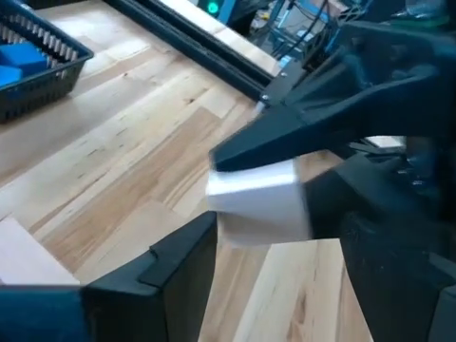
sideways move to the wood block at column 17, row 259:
17.4 cm to the left
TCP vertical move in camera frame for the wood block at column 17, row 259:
down
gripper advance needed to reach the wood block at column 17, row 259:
7.9 cm
